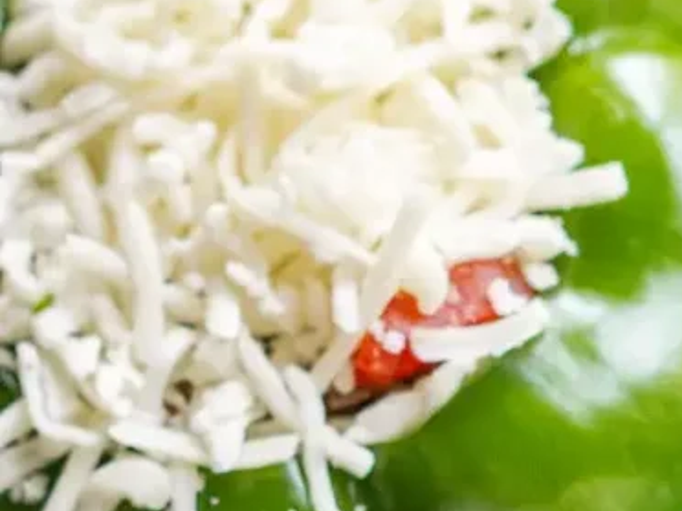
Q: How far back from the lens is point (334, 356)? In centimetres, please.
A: 36.5 cm.
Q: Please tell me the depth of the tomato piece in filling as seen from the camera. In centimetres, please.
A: 37.0 cm.
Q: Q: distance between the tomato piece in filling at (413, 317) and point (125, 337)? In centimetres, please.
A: 3.0 cm.
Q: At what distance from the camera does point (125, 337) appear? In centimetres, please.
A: 36.5 cm.
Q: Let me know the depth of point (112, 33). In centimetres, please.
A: 37.3 cm.
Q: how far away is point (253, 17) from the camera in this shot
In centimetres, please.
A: 37.2 cm.
